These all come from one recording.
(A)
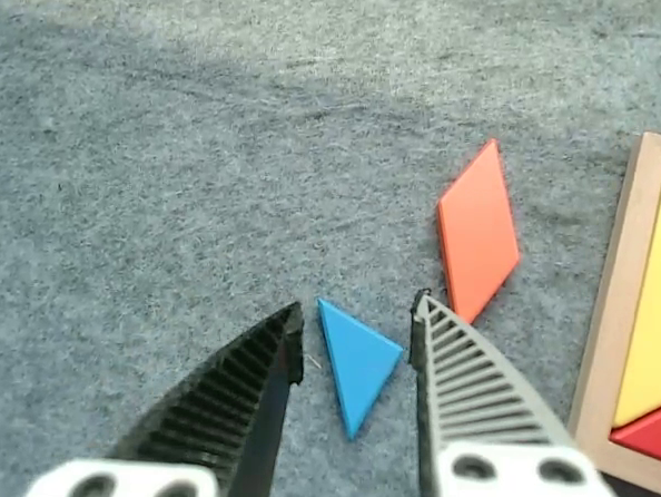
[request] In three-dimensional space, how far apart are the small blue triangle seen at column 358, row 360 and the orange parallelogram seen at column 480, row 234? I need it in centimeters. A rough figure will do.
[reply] Roughly 6 cm.
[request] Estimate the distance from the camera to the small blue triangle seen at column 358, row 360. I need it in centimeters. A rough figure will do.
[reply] Roughly 17 cm.
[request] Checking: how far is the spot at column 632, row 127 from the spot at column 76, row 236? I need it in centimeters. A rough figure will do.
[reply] Roughly 22 cm.
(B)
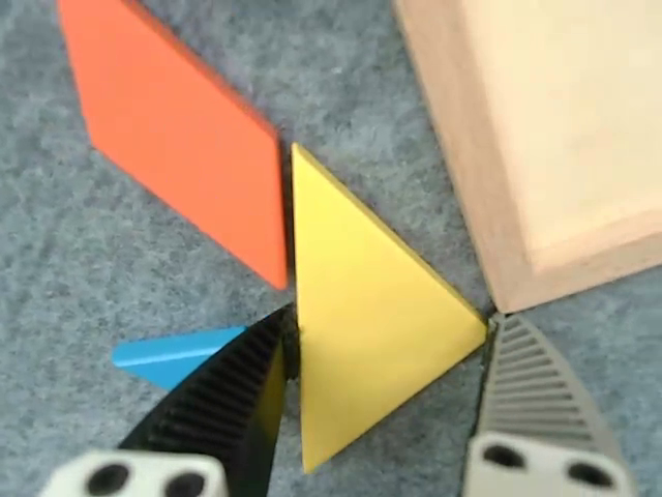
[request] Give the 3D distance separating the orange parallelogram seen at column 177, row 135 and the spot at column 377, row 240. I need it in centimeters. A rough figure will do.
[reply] Roughly 5 cm.
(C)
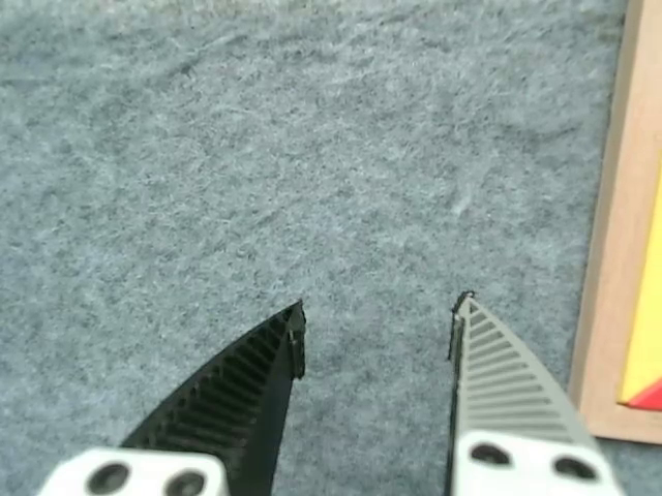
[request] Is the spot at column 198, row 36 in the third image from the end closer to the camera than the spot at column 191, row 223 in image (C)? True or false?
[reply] False.
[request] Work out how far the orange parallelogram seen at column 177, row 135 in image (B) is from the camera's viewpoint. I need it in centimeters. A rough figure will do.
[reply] Roughly 9 cm.
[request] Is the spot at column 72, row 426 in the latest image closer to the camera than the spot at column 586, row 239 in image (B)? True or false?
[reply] False.
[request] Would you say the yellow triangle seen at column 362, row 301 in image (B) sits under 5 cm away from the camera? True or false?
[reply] False.
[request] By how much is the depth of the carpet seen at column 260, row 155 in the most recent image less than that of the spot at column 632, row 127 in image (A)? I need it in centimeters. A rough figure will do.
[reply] 6 cm.
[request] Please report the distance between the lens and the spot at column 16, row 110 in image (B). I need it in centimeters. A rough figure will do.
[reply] Roughly 9 cm.
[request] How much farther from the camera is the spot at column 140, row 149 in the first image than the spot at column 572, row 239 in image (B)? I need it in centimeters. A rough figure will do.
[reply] 10 cm.
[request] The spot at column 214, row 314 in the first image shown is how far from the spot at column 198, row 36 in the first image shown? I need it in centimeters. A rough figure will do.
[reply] Roughly 12 cm.
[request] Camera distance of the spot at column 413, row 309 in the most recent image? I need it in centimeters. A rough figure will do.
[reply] Roughly 14 cm.
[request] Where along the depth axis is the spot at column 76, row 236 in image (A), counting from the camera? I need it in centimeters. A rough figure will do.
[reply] Roughly 19 cm.
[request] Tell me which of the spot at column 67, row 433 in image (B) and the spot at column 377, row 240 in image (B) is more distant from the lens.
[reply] The spot at column 67, row 433 in image (B).
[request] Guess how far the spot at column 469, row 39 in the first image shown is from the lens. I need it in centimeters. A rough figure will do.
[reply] Roughly 21 cm.
